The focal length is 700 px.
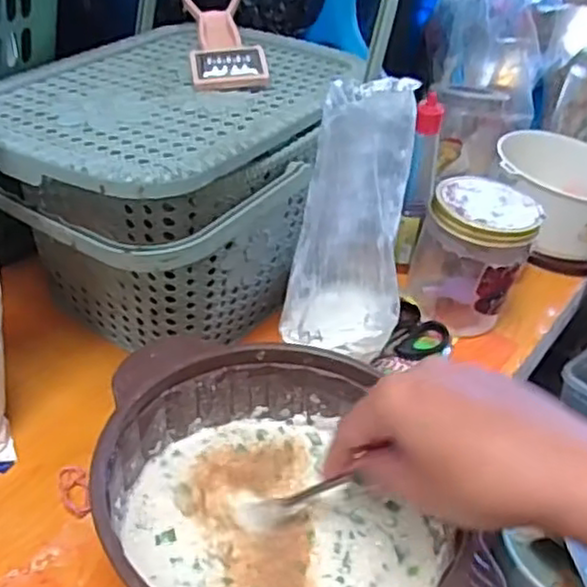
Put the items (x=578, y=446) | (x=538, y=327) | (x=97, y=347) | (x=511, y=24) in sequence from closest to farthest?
(x=578, y=446) → (x=97, y=347) → (x=538, y=327) → (x=511, y=24)

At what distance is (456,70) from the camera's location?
0.90 meters

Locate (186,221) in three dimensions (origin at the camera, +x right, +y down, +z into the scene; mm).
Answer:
(-71, -47, 460)

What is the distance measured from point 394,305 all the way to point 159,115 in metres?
0.22

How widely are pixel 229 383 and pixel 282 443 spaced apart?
0.189ft

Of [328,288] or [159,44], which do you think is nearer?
[328,288]

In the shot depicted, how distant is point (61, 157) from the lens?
1.364 feet

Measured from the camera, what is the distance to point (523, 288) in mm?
687

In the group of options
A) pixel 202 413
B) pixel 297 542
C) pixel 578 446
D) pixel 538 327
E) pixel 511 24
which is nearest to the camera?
pixel 578 446

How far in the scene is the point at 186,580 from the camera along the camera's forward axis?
1.258 ft

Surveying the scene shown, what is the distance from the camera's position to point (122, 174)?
1.311ft

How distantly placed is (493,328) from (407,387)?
0.33 m

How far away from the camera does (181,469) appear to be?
1.478 ft

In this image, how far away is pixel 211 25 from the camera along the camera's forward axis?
61.8 cm

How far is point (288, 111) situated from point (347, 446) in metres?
0.25

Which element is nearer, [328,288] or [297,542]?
[297,542]

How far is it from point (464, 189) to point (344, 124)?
0.18 meters

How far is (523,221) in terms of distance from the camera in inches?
22.28

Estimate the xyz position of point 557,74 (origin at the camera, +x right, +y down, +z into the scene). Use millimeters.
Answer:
(347, -287, 946)

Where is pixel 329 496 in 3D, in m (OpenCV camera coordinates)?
(0.023, 0.130, 0.445)

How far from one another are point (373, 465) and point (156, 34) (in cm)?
46.5

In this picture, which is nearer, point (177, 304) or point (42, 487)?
point (42, 487)

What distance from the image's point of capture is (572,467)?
290 millimetres
